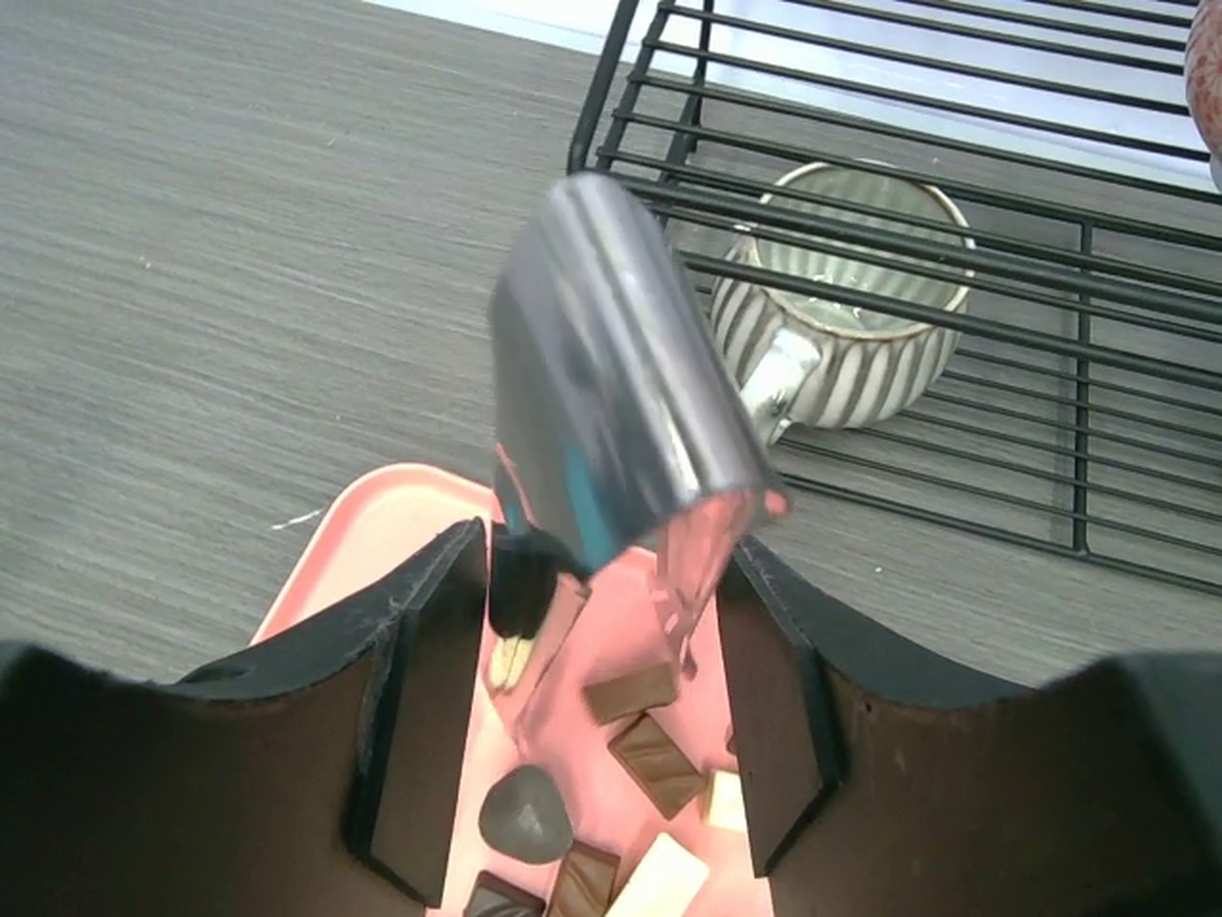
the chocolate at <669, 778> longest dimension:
1.3 in.
